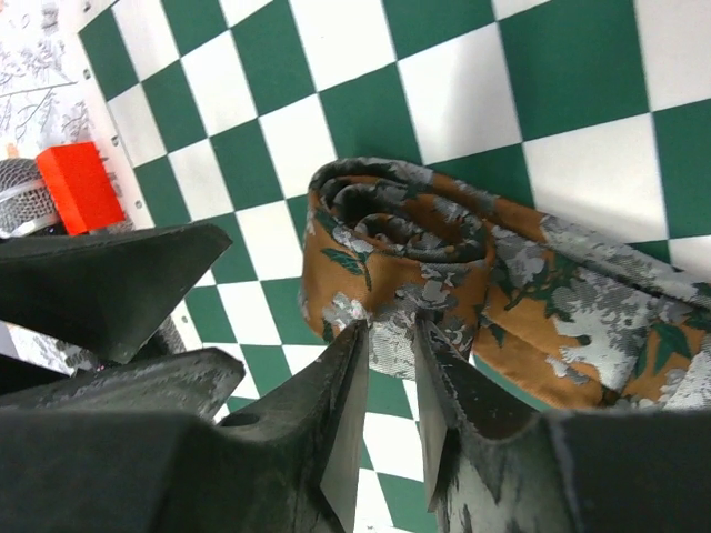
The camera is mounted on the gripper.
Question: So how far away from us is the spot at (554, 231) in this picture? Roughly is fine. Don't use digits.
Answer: Fifteen centimetres.

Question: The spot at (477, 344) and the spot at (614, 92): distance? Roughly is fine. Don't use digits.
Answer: Ten centimetres.

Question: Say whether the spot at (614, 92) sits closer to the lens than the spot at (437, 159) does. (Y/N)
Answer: Y.

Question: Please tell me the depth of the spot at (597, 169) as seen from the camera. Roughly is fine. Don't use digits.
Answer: Fourteen centimetres.

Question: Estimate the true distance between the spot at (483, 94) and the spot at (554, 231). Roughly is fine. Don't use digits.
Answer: Five centimetres.

